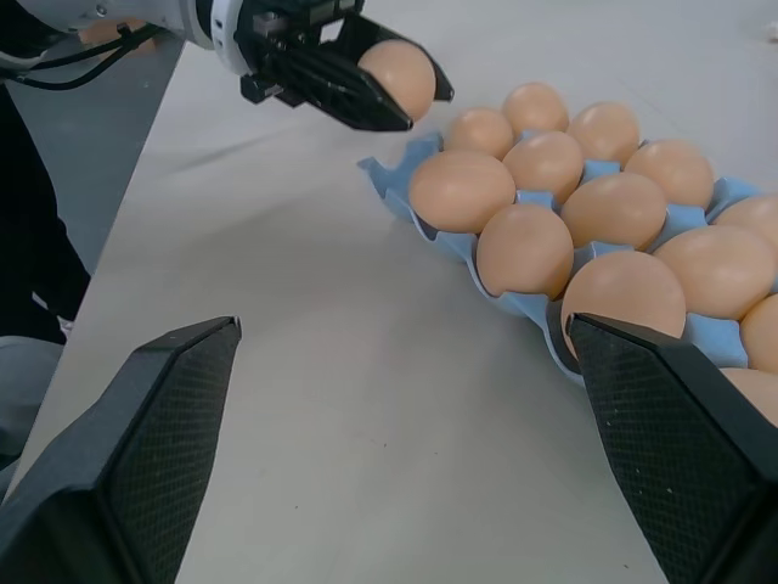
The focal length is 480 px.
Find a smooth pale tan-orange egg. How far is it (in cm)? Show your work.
Location: (525, 243)
Opposite edges: (477, 248), (573, 253)
Apparent size = √((573 - 477)² + (253 - 248)²) = 96 px
Physical size ≈ 4.2 cm
Depth = focal length · physical size / apparent size = 480 · 4.2 / 96 = 21.0 cm
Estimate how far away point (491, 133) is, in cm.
27.7
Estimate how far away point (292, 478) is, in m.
0.183
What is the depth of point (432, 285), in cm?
24.1
